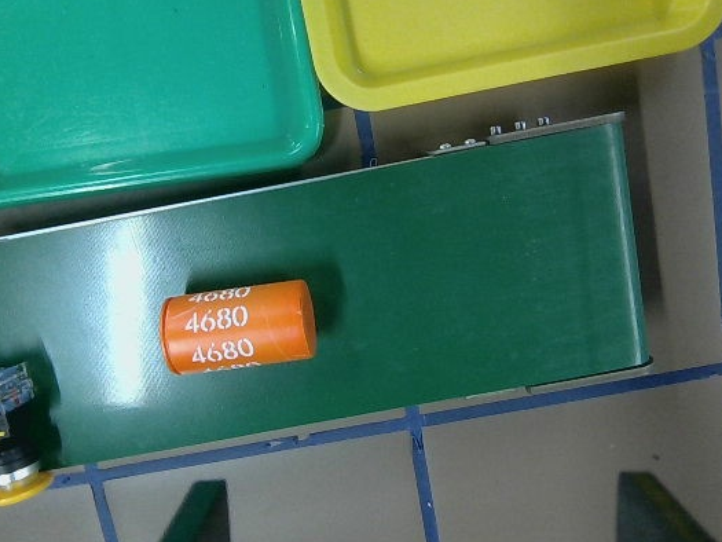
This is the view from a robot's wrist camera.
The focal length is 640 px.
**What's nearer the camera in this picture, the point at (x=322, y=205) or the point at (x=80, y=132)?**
The point at (x=322, y=205).

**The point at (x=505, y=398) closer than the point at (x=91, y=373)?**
No.

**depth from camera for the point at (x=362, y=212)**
Approx. 37.7 cm.

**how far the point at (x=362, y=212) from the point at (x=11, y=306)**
Approx. 22.0 cm.

